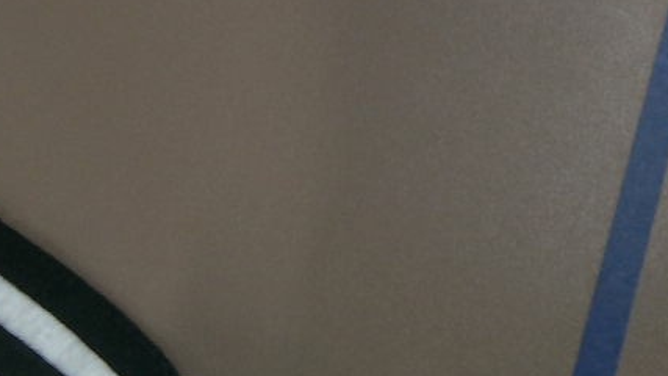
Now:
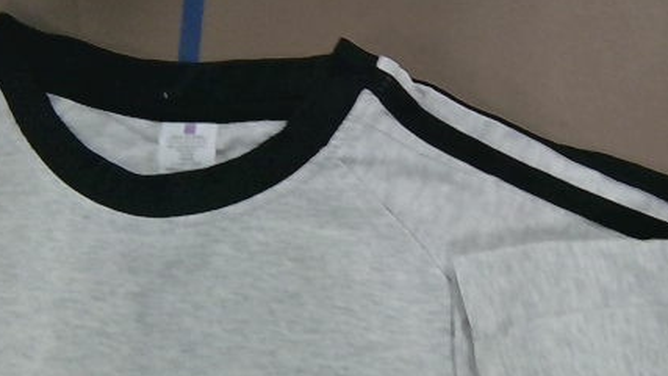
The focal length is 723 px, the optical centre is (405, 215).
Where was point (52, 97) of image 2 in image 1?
out of view
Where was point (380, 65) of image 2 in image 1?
out of view
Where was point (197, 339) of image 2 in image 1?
out of view
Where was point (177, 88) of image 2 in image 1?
out of view
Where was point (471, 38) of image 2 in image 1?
out of view
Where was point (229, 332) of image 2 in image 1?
out of view
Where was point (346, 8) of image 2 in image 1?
out of view
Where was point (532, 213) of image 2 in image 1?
out of view
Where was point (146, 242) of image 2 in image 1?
out of view
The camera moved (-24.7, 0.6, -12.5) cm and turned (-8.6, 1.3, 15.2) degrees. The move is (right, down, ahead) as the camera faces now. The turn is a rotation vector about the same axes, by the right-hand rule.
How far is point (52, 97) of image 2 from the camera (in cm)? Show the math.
In image 1: out of view, so can't triangulate
Estimated depth ≈ 33.2 cm
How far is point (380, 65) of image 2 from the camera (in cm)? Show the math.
In image 1: out of view, so can't triangulate
Estimated depth ≈ 31.4 cm
